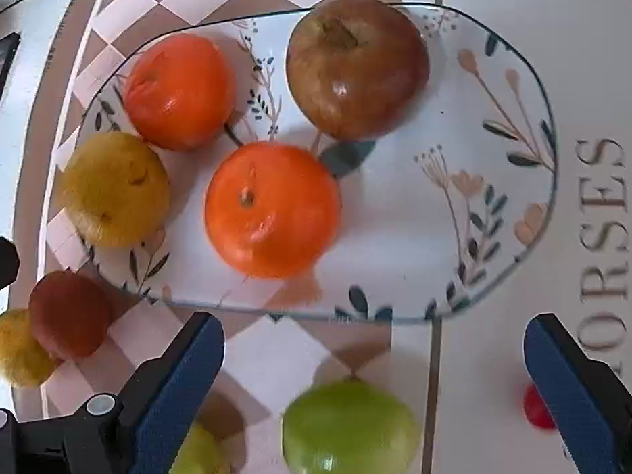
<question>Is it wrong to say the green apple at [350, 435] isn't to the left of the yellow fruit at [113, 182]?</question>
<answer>no</answer>
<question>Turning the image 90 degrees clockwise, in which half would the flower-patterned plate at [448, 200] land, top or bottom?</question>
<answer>bottom</answer>
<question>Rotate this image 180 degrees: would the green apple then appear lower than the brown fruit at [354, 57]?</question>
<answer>no</answer>
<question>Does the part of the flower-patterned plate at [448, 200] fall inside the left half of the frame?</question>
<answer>no</answer>
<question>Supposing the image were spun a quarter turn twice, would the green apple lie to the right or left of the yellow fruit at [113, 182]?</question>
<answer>left</answer>
